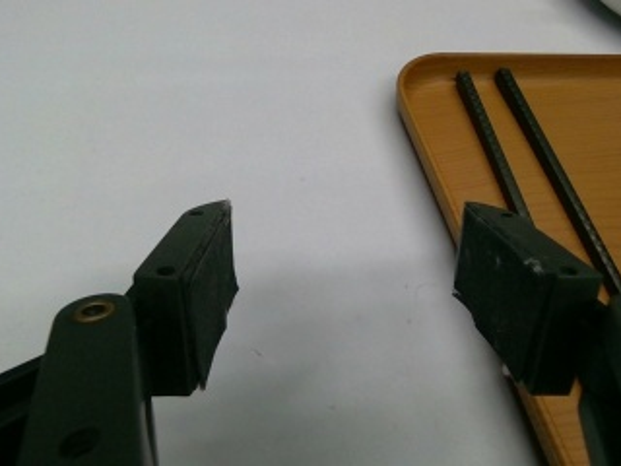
| estimated depth of the point at (517,369) | 8.1cm |
| more remote of the point at (109,121) and the point at (282,68) | the point at (282,68) |
| the point at (451,189) camera depth | 17.3cm |
| the point at (418,358) distance from viewpoint | 13.8cm |
| camera depth of the point at (274,181) | 16.8cm |
